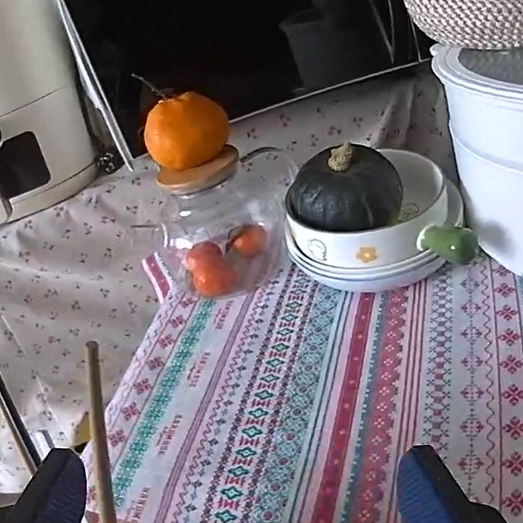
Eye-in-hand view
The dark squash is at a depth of 17.1in.
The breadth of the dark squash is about 3.9in.
